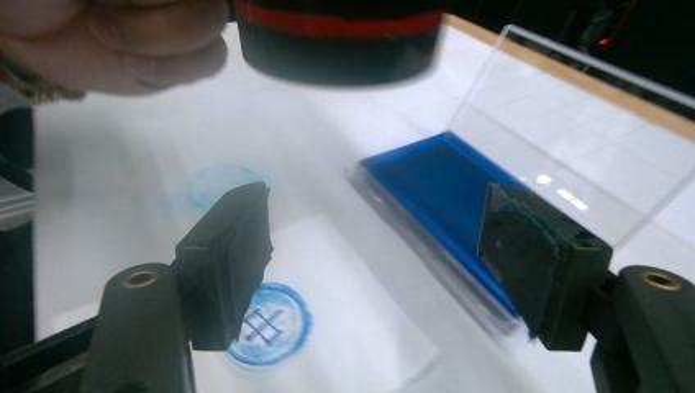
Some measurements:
camera proximity the paper slip seen at (361, 344) vs the point at (348, 110): paper slip seen at (361, 344)
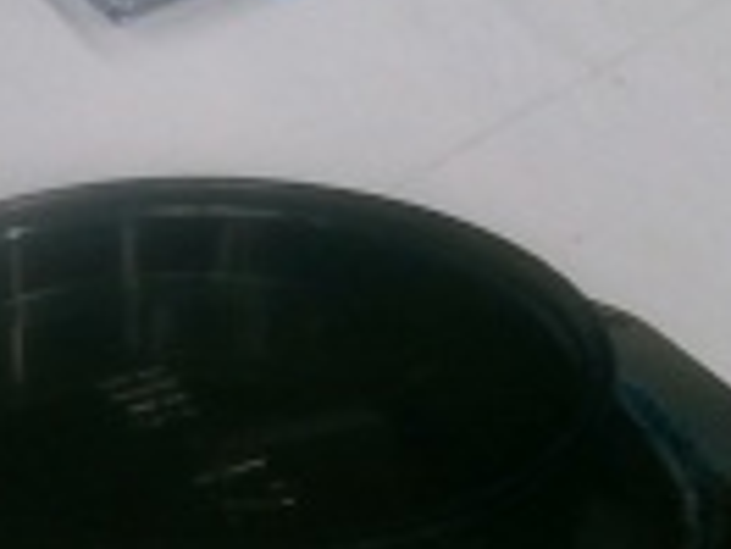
camera proximity the point at (41, 385) vs the point at (700, 346): point at (41, 385)
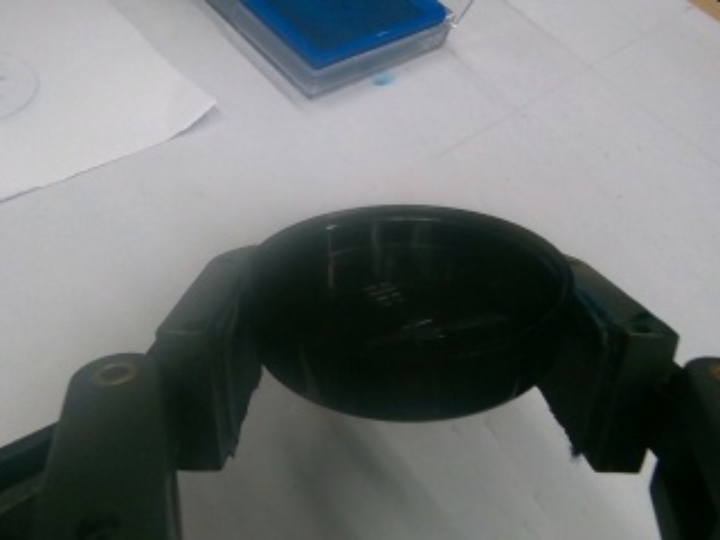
camera proximity the point at (457, 507) vs the point at (716, 347): point at (457, 507)
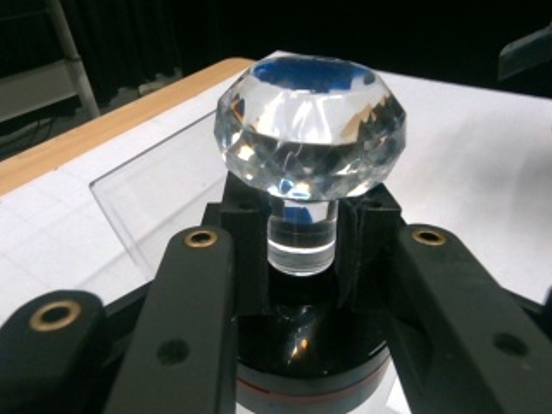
camera proximity the point at (97, 192) vs the point at (180, 171): point at (97, 192)
